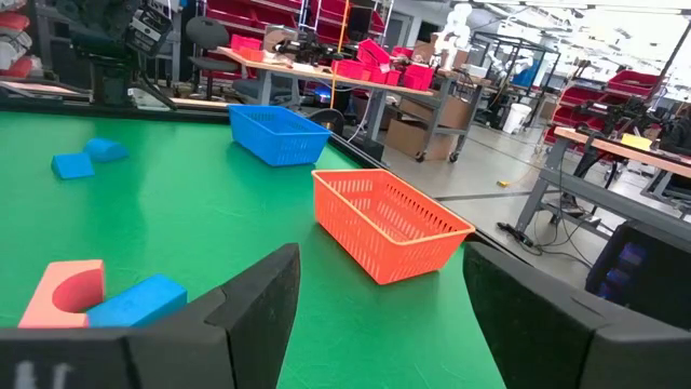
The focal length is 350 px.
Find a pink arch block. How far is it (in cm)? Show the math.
Location: (70, 290)
Endpoints: (34, 293), (104, 293)
Size in pixels = 104 - 34 = 70 px
Actual size ≈ 4.1 cm
Distance = focal length × actual size / size in pixels = 350 × 4.1 / 70 = 20.5 cm
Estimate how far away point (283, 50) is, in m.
2.294
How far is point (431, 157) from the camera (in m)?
3.454
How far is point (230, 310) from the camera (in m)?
0.063
